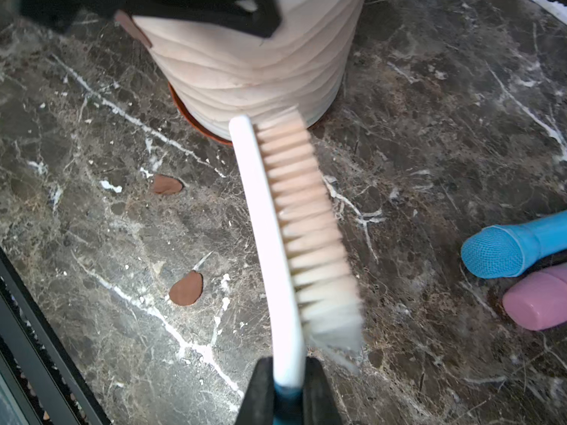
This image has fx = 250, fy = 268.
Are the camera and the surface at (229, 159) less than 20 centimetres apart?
no
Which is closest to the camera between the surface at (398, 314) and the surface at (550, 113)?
the surface at (398, 314)
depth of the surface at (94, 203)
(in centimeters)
30.9 centimetres
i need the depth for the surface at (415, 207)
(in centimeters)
29.4 centimetres
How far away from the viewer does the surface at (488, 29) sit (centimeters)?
34.7 centimetres
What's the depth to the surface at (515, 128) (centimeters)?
31.3 centimetres
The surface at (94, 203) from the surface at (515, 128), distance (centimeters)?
52.1 centimetres
